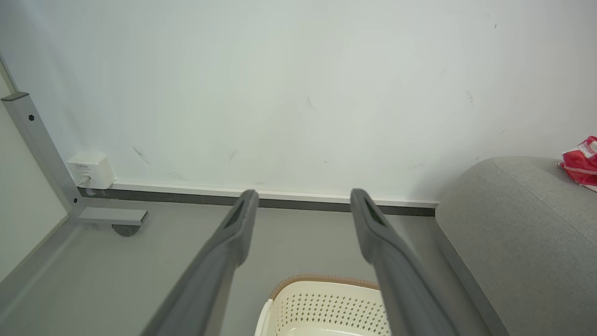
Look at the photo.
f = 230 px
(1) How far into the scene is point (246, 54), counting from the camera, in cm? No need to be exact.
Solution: 52
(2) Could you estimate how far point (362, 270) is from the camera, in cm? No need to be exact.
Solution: 63
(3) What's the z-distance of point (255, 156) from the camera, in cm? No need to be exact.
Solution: 68
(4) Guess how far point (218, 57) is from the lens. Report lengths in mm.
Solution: 523
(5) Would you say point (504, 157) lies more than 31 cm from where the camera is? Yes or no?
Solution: Yes
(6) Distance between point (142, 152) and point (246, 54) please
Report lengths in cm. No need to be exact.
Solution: 42
